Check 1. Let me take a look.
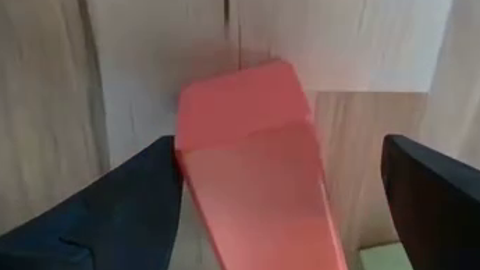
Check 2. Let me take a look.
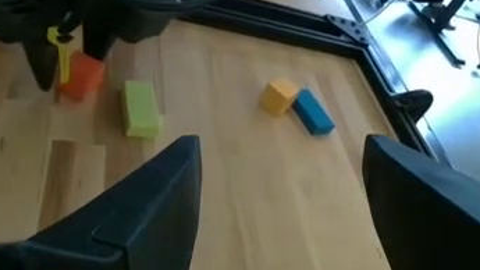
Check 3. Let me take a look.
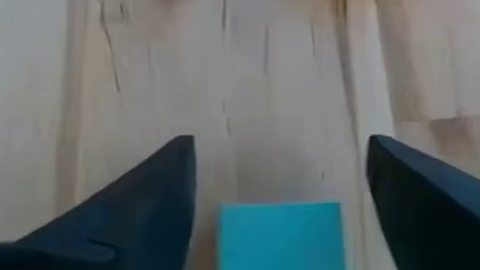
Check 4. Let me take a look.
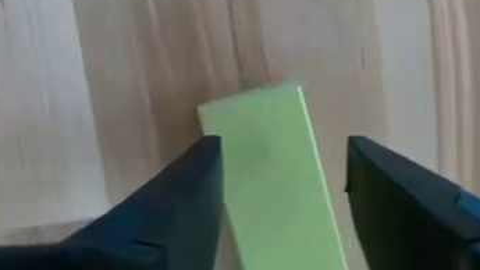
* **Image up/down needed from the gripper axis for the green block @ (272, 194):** Down
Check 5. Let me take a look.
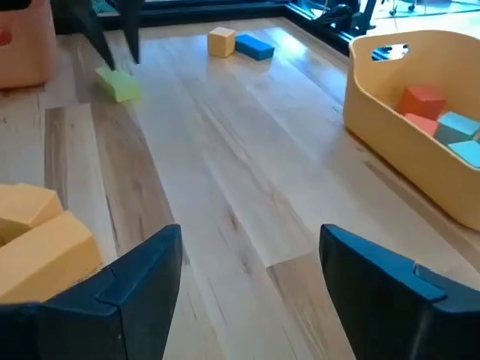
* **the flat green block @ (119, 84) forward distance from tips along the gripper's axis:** 29 centimetres
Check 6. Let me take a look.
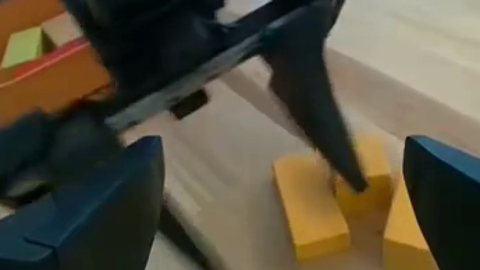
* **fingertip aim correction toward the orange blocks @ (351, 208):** 5 centimetres to the right, 10 centimetres down
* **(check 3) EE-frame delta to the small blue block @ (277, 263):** 0 centimetres to the left, 1 centimetre down, 2 centimetres back
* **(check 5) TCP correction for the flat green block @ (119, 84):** 13 centimetres to the left, 3 centimetres up
